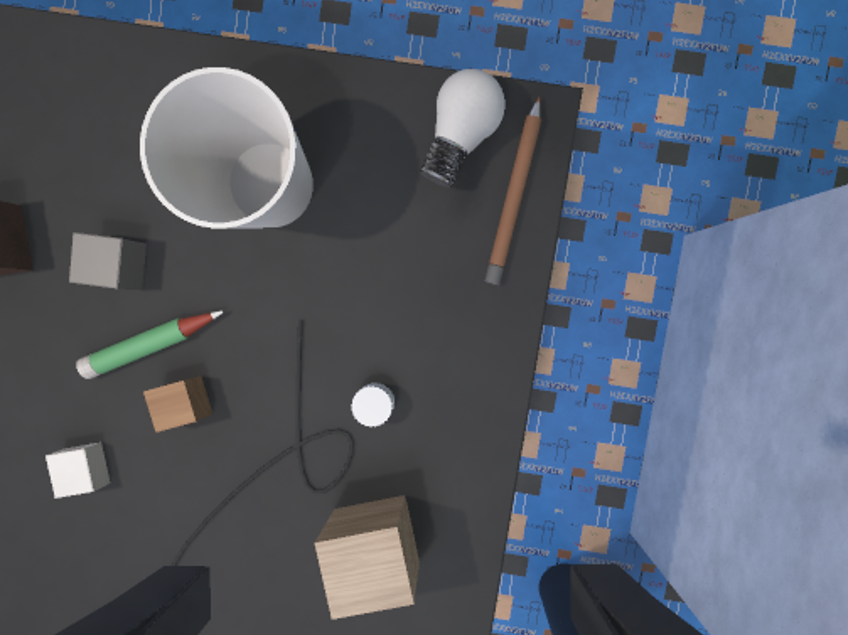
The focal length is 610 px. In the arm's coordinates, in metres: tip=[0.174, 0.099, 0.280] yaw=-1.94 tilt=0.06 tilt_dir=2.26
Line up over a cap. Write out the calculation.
Cap: at (373, 405)
Spot straight below the gripper: (434, 391)
Offset right in the picture ≈ -0.043 m
Offset up in the picture ≈ -0.006 m
Picture right, in the arm's axes = (cos(yaw), sin(yaw)) = (cos(-1.94), sin(-1.94)) = (-0.361, -0.933)
Picture up, in the arm's axes = (-sin(yaw), cos(yaw)) = (0.933, -0.361)
Move = offset right × picture right + offset up × picture up = -0.043 × (-0.361, -0.933) + (-0.006) × (0.933, -0.361) = (0.010, 0.042) m
Goal = tip + move = (0.174, 0.099) + (0.010, 0.042) = (0.184, 0.141) m
Length of the move = √(0.010² + 0.042²) = 0.043 m
Lined up already (within 0.02 m)? 0.043 ≥ 0.02, so no
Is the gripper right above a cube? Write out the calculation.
Cube: at (177, 403)
Spot straight below the gripper: (434, 391)
Offset right in the picture ≈ -0.182 m
Offset up in the picture ≈ -0.004 m
Picture right, in the arm's axes = (cos(yaw), sin(yaw)) = (cos(-1.94), sin(-1.94)) = (-0.361, -0.933)
Picture up, in the arm's axes = (-sin(yaw), cos(yaw)) = (0.933, -0.361)
Move = offset right × picture right + offset up × picture up = -0.182 × (-0.361, -0.933) + (-0.004) × (0.933, -0.361) = (0.062, 0.171) m
Goal = tip + move = (0.174, 0.099) + (0.062, 0.171) = (0.236, 0.270) m
Length of the move = √(0.062² + 0.171²) = 0.182 m
Lined up (within 0.02 m)? 0.182 ≥ 0.02, so no
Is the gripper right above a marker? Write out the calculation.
Marker: at (515, 194)
Spot straight below the gripper: (434, 391)
Offset right in the picture ≈ 0.059 m
Offset up in the picture ≈ 0.144 m
Picture right, in the arm's axes = (cos(yaw), sin(yaw)) = (cos(-1.94), sin(-1.94)) = (-0.361, -0.933)
Picture up, in the arm's axes = (-sin(yaw), cos(yaw)) = (0.933, -0.361)
Move = offset right × picture right + offset up × picture up = 0.059 × (-0.361, -0.933) + 0.144 × (0.933, -0.361) = (0.113, -0.107) m
Goal = tip + move = (0.174, 0.099) + (0.113, -0.107) = (0.287, -0.008) m
Length of the move = √(0.113² + (-0.107)²) = 0.156 m
Lined up (within 0.02 m)? 0.156 ≥ 0.02, so no
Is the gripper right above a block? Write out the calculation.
Block: at (368, 558)
Spot straight below the gripper: (434, 391)
Offset right in the picture ≈ -0.041 m
Offset up in the picture ≈ -0.101 m
Picture right, in the arm's axes = (cos(yaw), sin(yaw)) = (cos(-1.94), sin(-1.94)) = (-0.361, -0.933)
Picture up, in the arm's axes = (-sin(yaw), cos(yaw)) = (0.933, -0.361)
Move = offset right × picture right + offset up × picture up = -0.041 × (-0.361, -0.933) + (-0.101) × (0.933, -0.361) = (-0.079, 0.075) m
Goal = tip + move = (0.174, 0.099) + (-0.079, 0.075) = (0.095, 0.174) m
Length of the move = √((-0.079)² + 0.075²) = 0.109 m
Lined up (within 0.02 m)? 0.109 ≥ 0.02, so no
